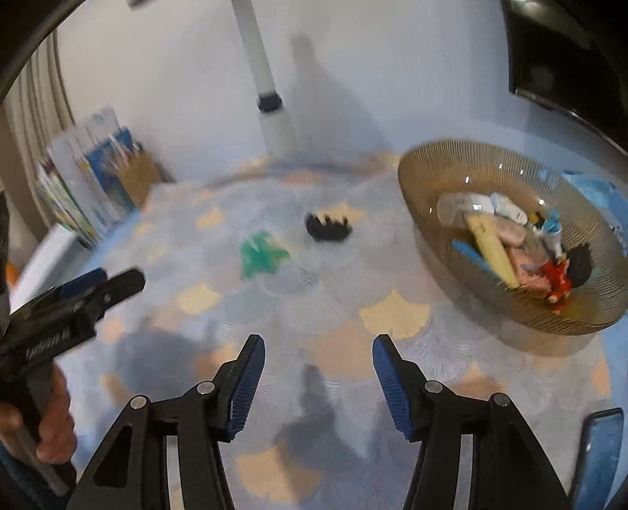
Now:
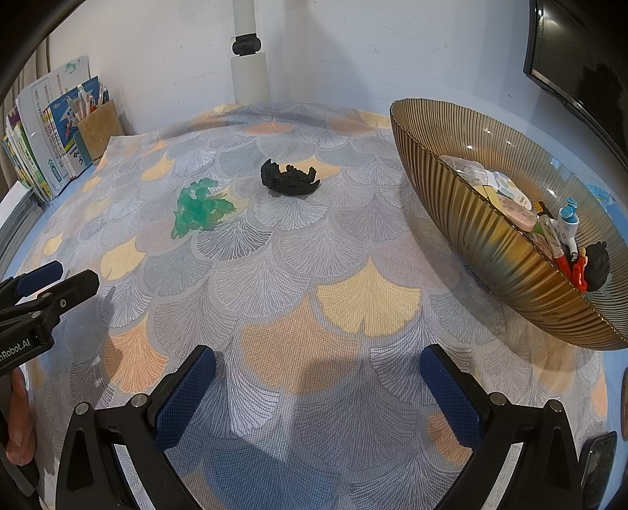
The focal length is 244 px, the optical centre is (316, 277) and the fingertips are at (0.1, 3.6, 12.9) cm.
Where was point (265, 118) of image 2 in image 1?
[297, 169]
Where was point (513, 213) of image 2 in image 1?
[505, 233]
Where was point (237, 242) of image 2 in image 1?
[295, 281]
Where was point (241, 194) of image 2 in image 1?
[291, 242]
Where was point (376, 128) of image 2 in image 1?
[391, 167]
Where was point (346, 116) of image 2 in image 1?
[365, 160]
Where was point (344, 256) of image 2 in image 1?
[375, 285]
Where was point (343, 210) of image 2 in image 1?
[371, 248]
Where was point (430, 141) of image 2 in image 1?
[433, 184]
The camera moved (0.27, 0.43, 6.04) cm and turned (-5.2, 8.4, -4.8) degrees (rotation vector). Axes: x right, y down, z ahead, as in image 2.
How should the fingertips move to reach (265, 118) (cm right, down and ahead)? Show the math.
In image 1: (297, 169)
Lens distortion: too large to triangulate
Estimated depth ~ 24.5 cm
Right of the camera ~ -6.3 cm
Down from the camera ~ -19.4 cm
From the fingertips = (right, down, depth) - fingertips = (-6.3, -19.4, 24.5) - (0.1, 3.6, 12.9) = (-6.4, -23.0, 11.6) cm
Between the fingers? no
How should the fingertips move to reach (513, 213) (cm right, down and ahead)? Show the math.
In image 1: (505, 233)
Lens distortion: too large to triangulate
Estimated depth ~ 13.5 cm
Right of the camera ~ 15.0 cm
Down from the camera ~ -4.9 cm
From the fingertips = (right, down, depth) - fingertips = (15.0, -4.9, 13.5) - (0.1, 3.6, 12.9) = (14.9, -8.5, 0.6) cm
Between the fingers? no
